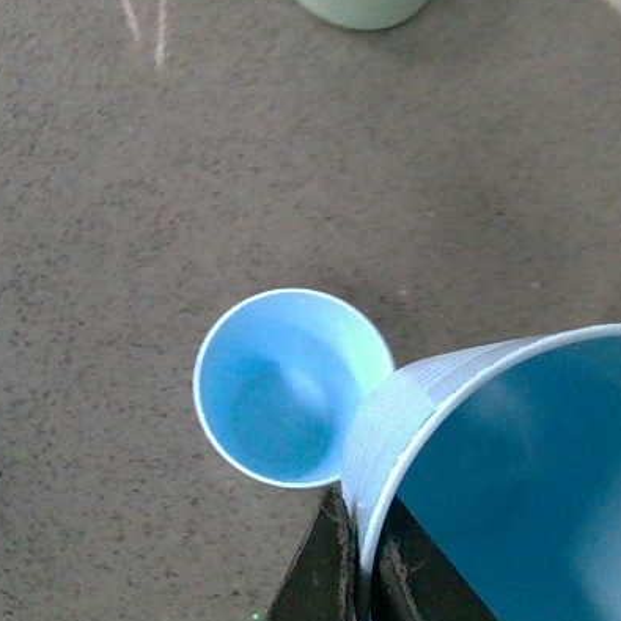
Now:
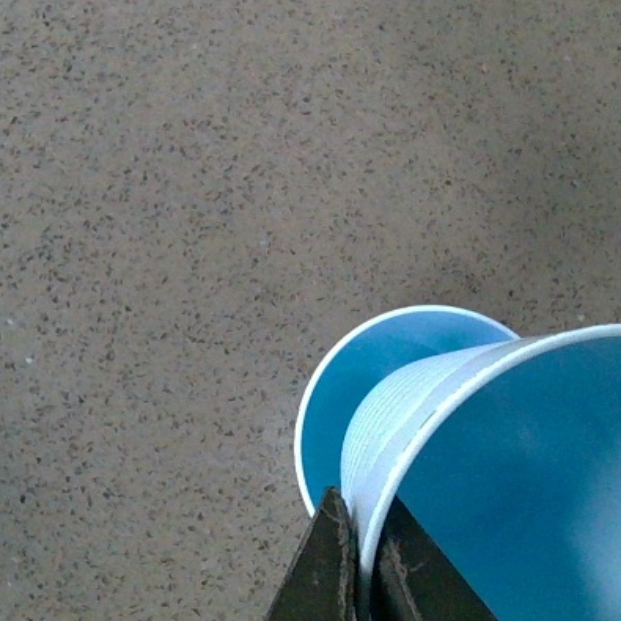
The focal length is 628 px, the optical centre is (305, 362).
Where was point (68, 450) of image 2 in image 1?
[36, 433]
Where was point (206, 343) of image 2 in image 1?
[144, 347]
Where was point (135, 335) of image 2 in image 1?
[88, 343]
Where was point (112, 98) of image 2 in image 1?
[65, 168]
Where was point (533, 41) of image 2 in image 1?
[392, 111]
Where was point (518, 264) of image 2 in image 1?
[389, 276]
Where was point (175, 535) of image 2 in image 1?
[123, 497]
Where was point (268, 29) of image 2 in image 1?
[185, 112]
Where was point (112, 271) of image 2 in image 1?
[68, 295]
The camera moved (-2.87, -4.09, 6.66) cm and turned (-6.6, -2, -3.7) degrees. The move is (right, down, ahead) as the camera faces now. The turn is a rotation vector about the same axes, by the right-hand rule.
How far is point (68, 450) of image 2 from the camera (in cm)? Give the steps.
Match in image 1: (36, 433)
Lens distortion: small
Without the rotation = (36, 433) rotated by (6.6, 2, 3.7) degrees = (61, 343)
Shift in y = 343 - 450 = -107 px
Pixels from centre = 343 - 362 = -19 px
Depth = (focal length × move down - pixels from centre × move ahead) / shift = (628 × (-4.09) - (-19) × 6.66) / (-107) = (-2568.52 - (-126.54)) / (-107) = -2441.98 / (-107) = 22.8 cm
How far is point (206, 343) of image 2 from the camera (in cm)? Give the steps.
Match in image 1: (144, 347)
Lens distortion: small
Without the rotation = (144, 347) rotated by (6.6, 2, 3.7) degrees = (169, 265)
Shift in y = 265 - 343 = -78 px
Pixels from centre = 265 - 362 = -97 px
Depth = (focal length × move down - pixels from centre × move ahead) / shift = (628 × (-4.09) - (-97) × 6.66) / (-78) = (-2568.52 - (-646.02)) / (-78) = -1922.5 / (-78) = 24.6 cm
